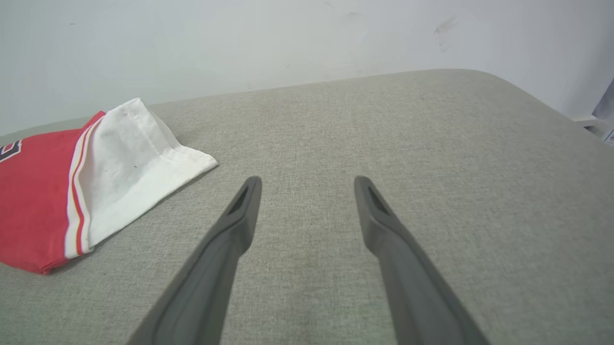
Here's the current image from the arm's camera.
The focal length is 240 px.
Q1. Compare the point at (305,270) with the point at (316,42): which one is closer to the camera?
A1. the point at (305,270)

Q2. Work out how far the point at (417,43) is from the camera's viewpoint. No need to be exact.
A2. about 21 inches

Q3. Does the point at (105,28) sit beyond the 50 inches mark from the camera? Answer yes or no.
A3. no

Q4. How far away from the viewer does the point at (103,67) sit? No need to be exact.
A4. about 23 inches

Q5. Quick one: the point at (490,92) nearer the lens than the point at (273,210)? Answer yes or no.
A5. no

